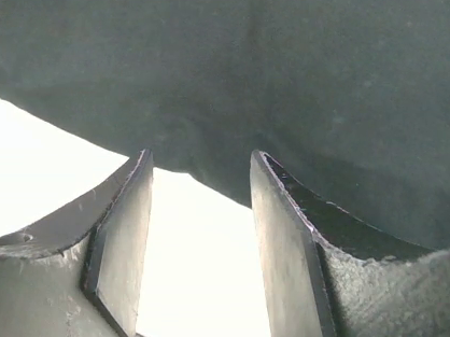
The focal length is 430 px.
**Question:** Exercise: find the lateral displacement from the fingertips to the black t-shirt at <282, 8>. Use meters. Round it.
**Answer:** My estimate is 0.04 m to the right.

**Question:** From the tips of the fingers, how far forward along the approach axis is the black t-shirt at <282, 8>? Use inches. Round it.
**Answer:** That'd be 3 in.

